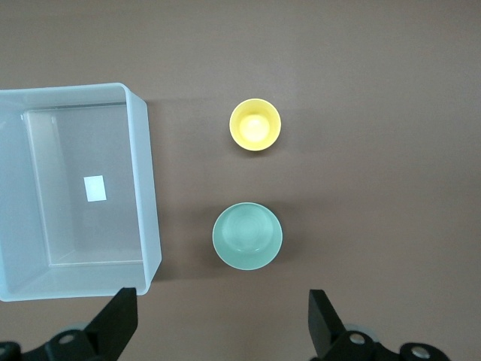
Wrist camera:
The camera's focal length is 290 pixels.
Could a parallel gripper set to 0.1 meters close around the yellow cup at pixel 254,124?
yes
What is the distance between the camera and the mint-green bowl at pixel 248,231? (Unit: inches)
approx. 21 inches
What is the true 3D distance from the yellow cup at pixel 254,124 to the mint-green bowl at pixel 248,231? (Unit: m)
approx. 0.20 meters
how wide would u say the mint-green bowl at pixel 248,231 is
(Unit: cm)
approx. 12 centimeters
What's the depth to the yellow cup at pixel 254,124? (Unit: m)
approx. 0.51 meters
